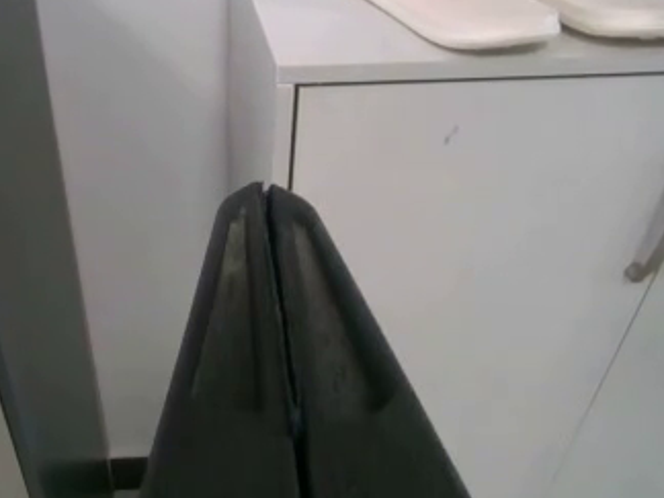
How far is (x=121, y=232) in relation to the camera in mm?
672

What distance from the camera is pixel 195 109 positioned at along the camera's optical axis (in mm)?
606

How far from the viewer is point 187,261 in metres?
0.71

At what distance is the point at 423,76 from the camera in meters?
0.37

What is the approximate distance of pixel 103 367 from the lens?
0.79 m

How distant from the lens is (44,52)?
546 millimetres

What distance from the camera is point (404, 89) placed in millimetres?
370

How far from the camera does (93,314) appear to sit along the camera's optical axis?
735mm

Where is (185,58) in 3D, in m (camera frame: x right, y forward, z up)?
(-0.130, 0.577, 0.169)

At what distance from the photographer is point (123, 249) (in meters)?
0.69

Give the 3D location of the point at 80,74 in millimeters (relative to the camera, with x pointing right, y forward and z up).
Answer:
(-222, 564, 156)
